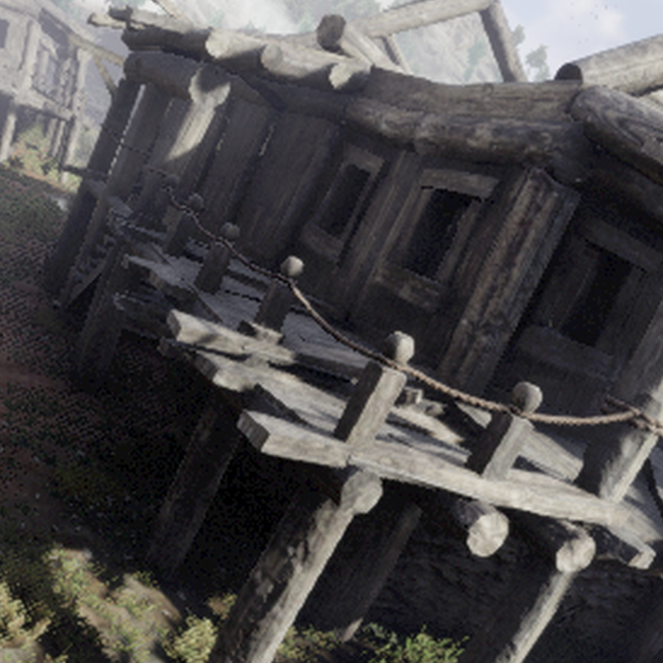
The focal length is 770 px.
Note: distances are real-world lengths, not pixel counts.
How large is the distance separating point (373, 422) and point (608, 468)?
227cm

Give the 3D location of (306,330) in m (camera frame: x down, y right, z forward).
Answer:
(0.03, -0.33, 8.63)

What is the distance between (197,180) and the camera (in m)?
16.3

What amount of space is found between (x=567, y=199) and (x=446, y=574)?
168 inches

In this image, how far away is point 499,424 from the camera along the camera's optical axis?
5.76m

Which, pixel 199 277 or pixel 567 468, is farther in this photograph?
pixel 199 277

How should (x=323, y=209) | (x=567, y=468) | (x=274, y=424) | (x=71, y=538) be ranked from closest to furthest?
1. (x=274, y=424)
2. (x=71, y=538)
3. (x=567, y=468)
4. (x=323, y=209)

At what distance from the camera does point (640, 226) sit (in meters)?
8.96

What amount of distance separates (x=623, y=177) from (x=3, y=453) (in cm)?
695

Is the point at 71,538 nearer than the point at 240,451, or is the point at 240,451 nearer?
the point at 71,538

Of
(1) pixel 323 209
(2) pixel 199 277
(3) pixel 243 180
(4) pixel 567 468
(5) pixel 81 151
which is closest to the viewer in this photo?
(4) pixel 567 468

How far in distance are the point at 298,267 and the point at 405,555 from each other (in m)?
3.61

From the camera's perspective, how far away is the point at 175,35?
39.2ft

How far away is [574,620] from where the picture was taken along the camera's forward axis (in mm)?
9969

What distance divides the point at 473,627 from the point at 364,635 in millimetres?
1658

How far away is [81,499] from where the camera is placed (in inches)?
304

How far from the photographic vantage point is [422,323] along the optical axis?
29.2 ft

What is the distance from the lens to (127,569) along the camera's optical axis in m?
7.09

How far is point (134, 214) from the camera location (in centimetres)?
1119

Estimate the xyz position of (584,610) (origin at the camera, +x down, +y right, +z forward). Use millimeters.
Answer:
(3727, 3263, 10384)

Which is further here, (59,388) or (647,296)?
(59,388)

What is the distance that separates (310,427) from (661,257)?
5.29 metres

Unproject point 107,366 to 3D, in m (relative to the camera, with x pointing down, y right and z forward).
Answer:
(0.54, -3.41, 11.38)
